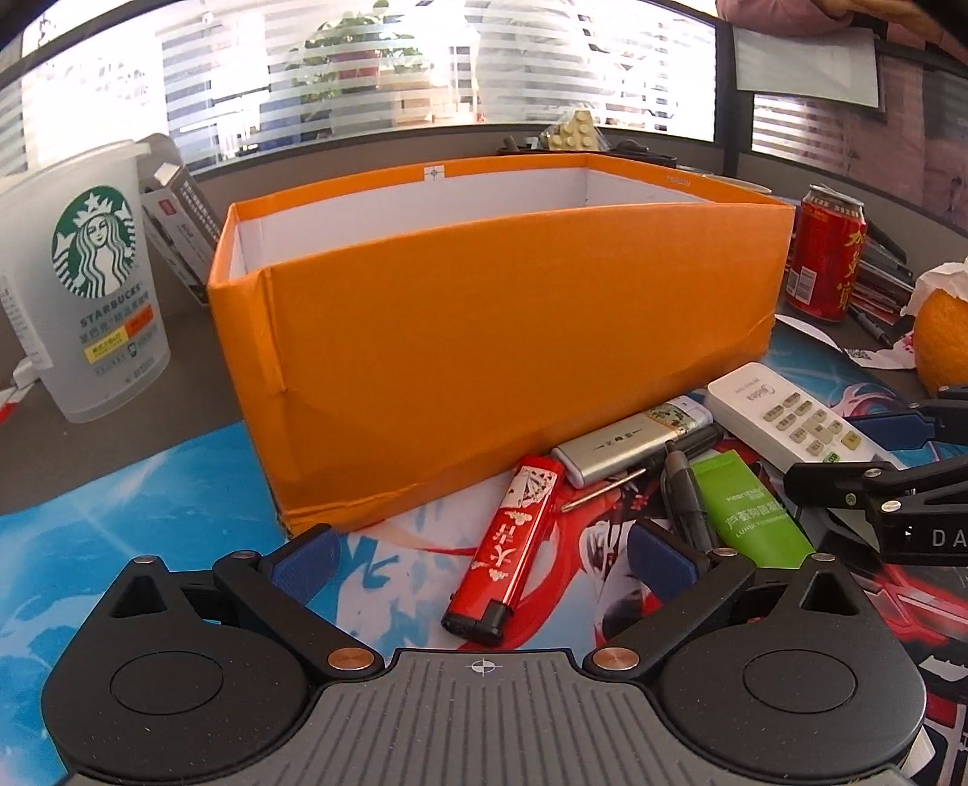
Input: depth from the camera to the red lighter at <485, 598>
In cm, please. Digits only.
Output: 13.1
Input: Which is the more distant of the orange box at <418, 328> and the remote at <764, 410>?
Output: remote
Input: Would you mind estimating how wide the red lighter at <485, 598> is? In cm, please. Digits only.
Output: 1.8
